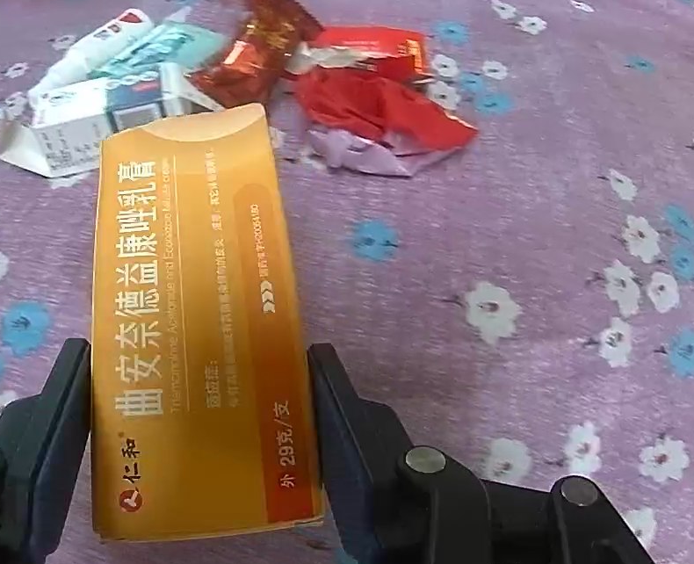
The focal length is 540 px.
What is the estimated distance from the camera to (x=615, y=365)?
195 mm

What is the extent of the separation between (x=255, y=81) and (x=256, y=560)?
213 millimetres

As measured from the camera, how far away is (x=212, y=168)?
130mm

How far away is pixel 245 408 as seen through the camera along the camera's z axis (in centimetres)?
10.6

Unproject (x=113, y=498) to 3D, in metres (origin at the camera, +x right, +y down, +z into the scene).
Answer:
(-0.042, 0.043, 0.092)

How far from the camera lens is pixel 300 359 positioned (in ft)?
0.37

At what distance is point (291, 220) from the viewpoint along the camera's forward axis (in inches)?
9.22

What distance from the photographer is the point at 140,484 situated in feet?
0.31

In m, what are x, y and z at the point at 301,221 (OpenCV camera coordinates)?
(-0.020, -0.026, 0.234)

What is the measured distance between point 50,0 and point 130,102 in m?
0.29

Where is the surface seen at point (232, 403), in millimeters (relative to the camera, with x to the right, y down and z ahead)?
(-22, 25, 106)

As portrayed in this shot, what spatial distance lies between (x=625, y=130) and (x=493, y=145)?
96 millimetres

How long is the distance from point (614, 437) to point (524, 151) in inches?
6.00

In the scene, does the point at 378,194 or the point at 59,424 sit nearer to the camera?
the point at 59,424

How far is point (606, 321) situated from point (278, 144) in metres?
0.18

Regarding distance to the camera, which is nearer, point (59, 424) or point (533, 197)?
point (59, 424)

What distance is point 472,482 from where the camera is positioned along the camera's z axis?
82mm

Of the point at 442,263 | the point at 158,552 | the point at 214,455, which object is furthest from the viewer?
the point at 442,263

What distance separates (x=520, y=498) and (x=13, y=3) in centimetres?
54.7

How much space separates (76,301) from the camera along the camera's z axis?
0.20m

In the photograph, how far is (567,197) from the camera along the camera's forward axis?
0.815 feet

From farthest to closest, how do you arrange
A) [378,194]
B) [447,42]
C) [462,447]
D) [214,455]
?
[447,42] → [378,194] → [462,447] → [214,455]

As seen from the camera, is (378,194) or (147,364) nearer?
(147,364)
